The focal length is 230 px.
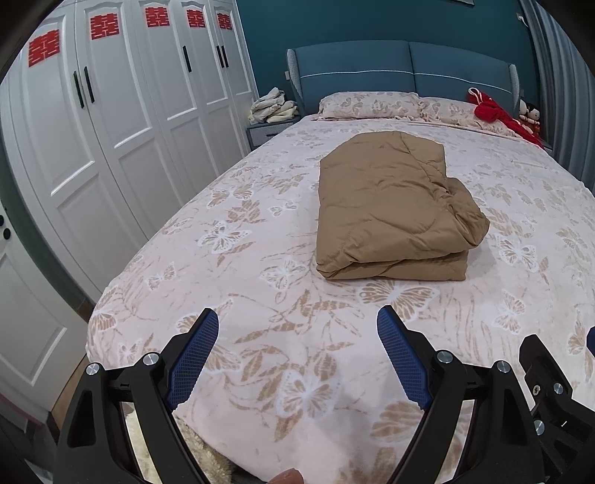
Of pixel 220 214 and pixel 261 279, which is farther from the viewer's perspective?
pixel 220 214

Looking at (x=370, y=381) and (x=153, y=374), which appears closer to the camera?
(x=153, y=374)

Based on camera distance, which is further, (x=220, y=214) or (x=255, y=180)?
(x=255, y=180)

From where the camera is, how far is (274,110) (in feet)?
5.36

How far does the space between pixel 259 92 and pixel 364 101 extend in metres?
1.17

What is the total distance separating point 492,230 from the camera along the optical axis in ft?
1.13

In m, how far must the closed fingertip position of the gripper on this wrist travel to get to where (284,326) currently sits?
0.17

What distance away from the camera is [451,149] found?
69.0cm

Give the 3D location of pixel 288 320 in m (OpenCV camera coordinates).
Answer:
(-0.013, 0.092, 0.295)

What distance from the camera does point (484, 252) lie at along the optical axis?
1.009 feet

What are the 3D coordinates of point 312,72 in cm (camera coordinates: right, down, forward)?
(10.9, -137.5, 140.0)

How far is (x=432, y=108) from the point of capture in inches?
40.86

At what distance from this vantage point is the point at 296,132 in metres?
1.12

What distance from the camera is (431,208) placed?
10.77 inches

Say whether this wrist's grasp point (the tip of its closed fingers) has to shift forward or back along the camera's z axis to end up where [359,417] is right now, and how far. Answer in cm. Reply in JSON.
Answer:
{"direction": "forward", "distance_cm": 5.4}

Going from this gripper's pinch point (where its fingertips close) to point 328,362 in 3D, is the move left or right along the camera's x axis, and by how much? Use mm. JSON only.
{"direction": "right", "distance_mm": 34}

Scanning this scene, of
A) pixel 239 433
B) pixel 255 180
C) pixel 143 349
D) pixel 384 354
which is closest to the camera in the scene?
pixel 239 433

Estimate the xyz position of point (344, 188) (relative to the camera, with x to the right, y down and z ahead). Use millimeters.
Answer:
(72, -98, 355)

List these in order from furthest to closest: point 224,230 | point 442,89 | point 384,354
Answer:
point 442,89 > point 224,230 > point 384,354

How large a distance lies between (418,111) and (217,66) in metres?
1.48

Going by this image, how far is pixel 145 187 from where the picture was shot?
100.5cm

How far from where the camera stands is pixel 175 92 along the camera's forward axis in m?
1.02

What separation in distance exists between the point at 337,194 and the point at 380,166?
0.09 metres

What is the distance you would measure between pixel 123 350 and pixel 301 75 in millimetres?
1970

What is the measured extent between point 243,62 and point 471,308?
232.5 cm

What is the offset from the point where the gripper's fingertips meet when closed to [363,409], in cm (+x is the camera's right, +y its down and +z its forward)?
(6.7, 12.8, 6.0)

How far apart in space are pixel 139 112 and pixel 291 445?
56.04 inches
